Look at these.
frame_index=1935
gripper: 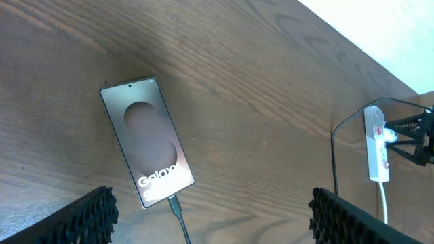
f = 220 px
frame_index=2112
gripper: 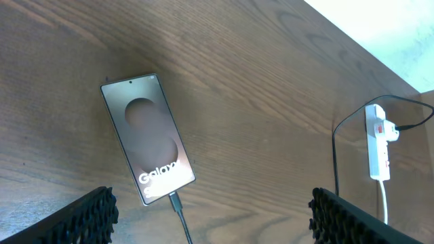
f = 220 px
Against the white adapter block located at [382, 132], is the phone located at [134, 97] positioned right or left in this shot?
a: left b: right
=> a: left
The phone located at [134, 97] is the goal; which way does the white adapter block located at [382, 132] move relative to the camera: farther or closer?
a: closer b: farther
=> a: closer
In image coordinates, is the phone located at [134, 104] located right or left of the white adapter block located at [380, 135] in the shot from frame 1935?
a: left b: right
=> a: left
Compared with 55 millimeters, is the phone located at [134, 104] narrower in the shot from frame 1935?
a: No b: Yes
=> a: No
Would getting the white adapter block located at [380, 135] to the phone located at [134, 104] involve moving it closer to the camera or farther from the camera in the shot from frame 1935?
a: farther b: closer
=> b: closer
